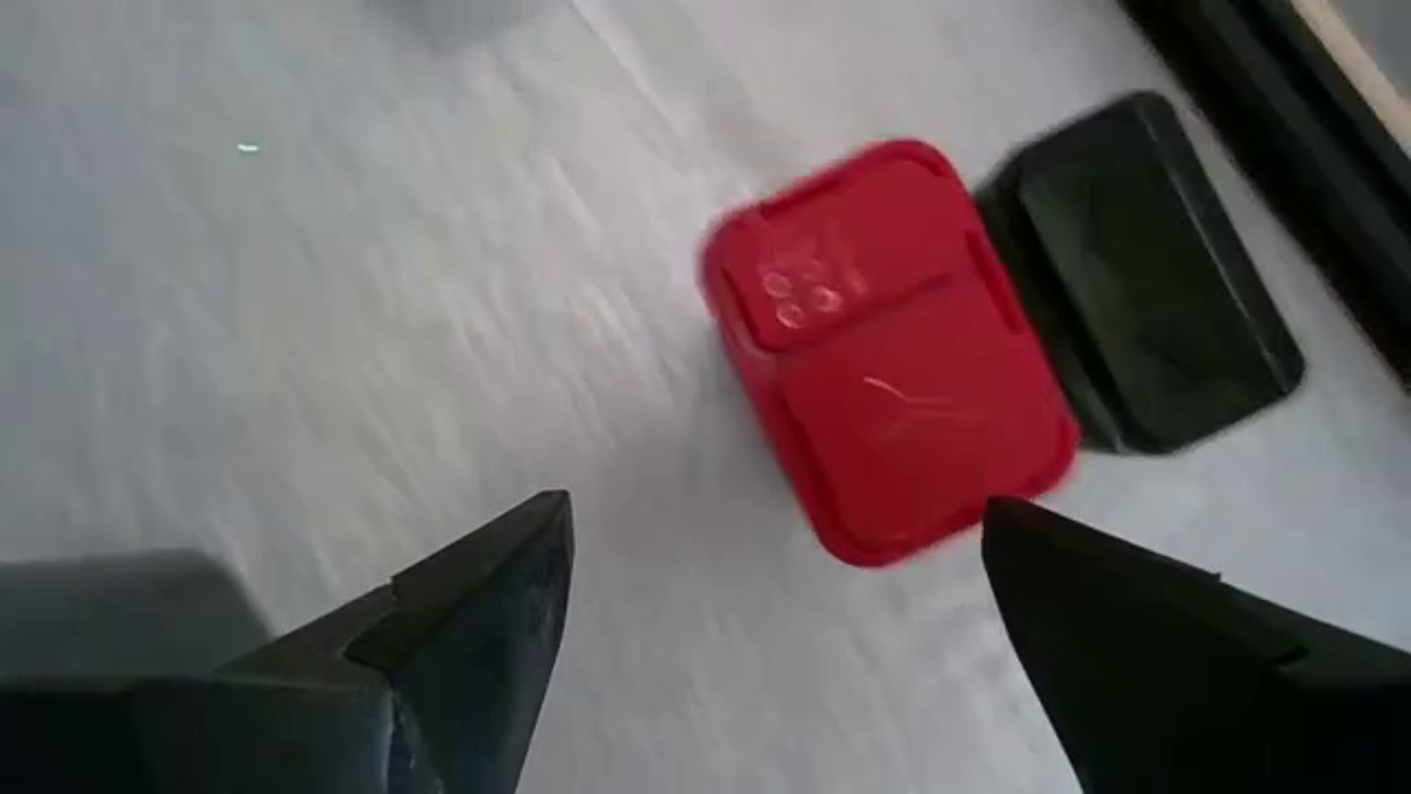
| true width of the dark tin near x=1136, y=263 | 33 mm |
| the dark tin near x=1136, y=263 length estimate | 55 mm |
| the dark tin near x=1136, y=263 / the red-topped spice tin near x=896, y=351 distance | 41 mm |
